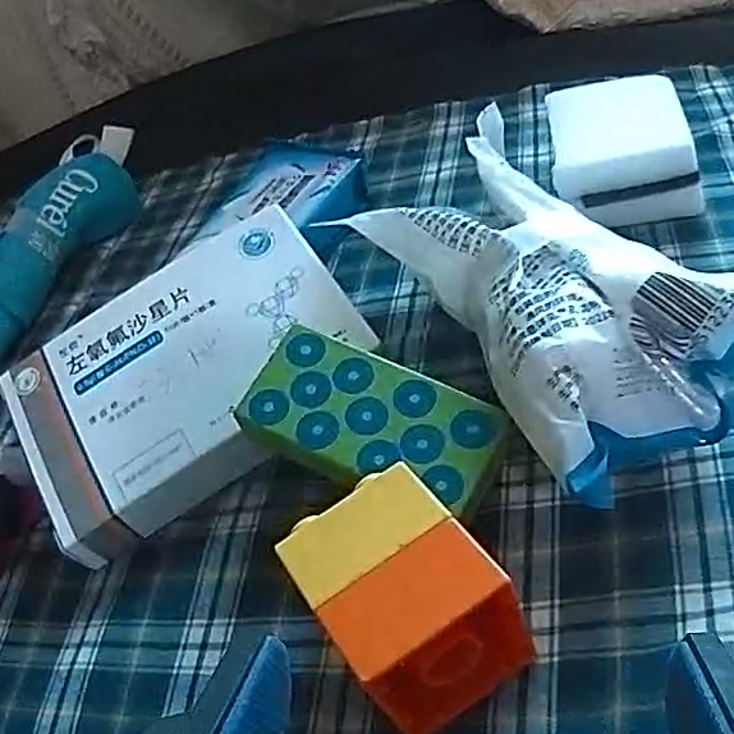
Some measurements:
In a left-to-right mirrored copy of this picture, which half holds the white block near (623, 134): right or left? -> left
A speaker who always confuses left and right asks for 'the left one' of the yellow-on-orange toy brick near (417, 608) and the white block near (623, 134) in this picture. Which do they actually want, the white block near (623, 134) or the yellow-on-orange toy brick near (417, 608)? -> the white block
